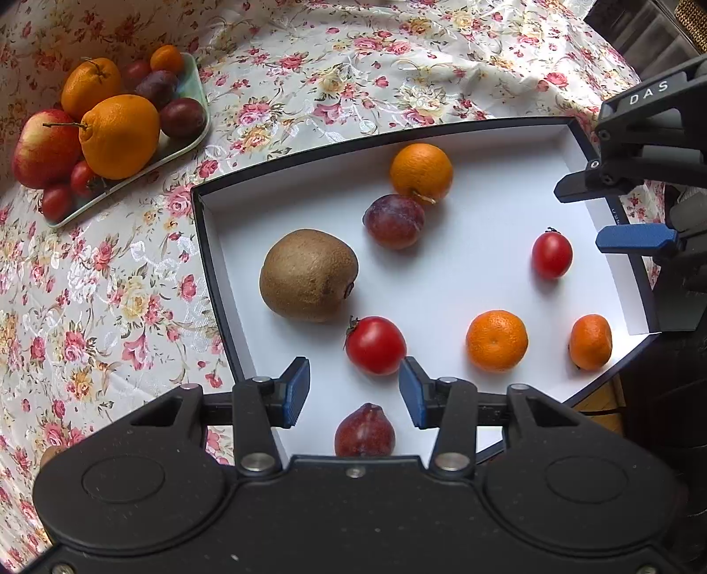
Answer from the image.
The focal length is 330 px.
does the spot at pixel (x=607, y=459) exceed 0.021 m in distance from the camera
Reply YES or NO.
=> YES.
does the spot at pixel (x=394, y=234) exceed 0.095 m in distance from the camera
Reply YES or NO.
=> YES.
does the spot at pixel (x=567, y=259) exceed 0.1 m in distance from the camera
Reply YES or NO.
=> YES.
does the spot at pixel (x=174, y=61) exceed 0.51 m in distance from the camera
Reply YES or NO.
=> NO.
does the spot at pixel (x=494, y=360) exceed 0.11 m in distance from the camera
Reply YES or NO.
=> YES.
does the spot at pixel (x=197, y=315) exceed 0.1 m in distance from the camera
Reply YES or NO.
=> YES.
